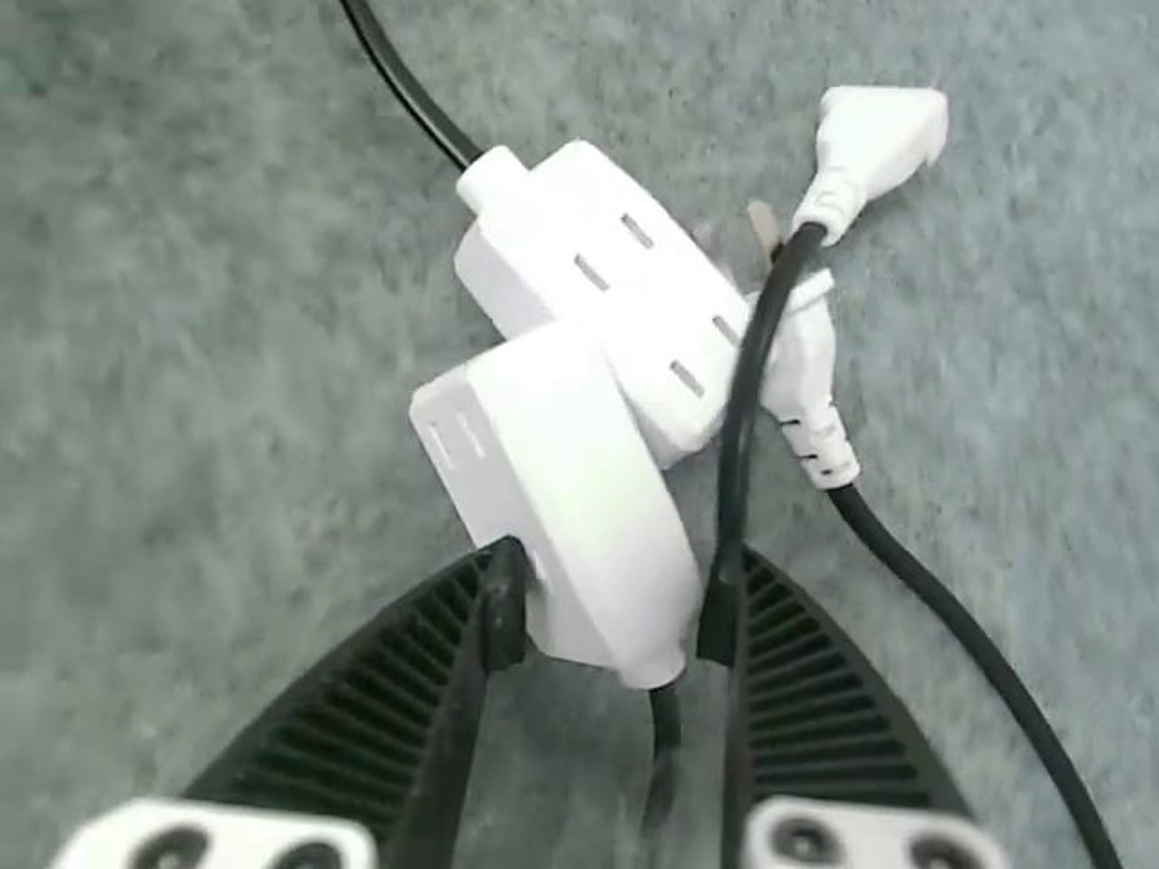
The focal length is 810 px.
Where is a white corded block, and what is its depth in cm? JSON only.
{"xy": [533, 442], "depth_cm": 11.2}
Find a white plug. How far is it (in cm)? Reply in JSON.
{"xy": [569, 243], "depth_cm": 12.6}
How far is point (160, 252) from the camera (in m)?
0.12
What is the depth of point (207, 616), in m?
0.12
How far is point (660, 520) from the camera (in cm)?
12.0
